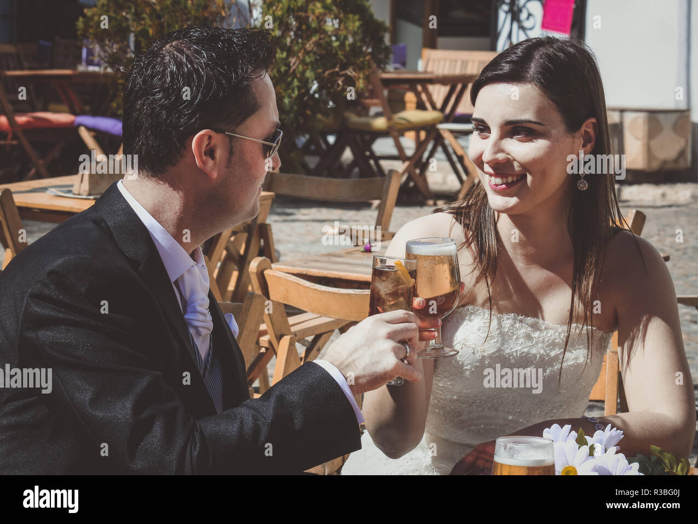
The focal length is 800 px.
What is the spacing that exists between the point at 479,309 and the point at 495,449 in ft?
2.95

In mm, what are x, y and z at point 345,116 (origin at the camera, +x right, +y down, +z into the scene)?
(-37, -1644, 9055)

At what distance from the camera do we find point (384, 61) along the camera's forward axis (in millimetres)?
8069

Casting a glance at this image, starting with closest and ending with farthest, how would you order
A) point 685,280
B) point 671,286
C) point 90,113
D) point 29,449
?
point 29,449 < point 671,286 < point 685,280 < point 90,113

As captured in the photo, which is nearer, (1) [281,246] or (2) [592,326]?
(2) [592,326]

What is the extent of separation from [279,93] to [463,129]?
2166mm

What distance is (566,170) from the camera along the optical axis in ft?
6.68

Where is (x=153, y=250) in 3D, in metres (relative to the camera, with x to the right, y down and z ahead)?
(-0.35, -0.02, 1.42)

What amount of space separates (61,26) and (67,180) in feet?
38.8

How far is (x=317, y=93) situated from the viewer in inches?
316

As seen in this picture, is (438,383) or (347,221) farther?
(347,221)

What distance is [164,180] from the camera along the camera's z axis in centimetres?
149

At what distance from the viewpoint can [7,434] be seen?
1318mm

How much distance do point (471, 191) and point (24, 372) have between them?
136 cm

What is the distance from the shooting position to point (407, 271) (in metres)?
1.59

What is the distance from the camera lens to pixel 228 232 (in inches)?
165

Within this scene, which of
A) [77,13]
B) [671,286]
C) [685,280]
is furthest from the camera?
[77,13]

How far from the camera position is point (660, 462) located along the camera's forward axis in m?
1.34

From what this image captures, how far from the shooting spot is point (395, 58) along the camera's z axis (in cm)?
1331

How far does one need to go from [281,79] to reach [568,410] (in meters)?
5.54

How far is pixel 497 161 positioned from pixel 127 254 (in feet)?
3.17
